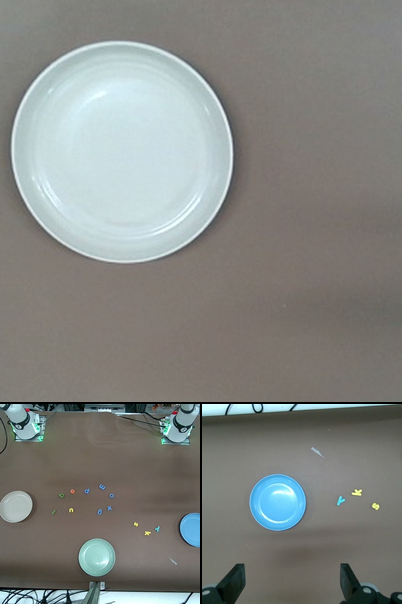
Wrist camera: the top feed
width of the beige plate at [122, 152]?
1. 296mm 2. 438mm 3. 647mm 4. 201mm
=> 4. 201mm
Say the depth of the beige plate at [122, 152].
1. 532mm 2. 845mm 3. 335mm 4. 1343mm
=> 1. 532mm
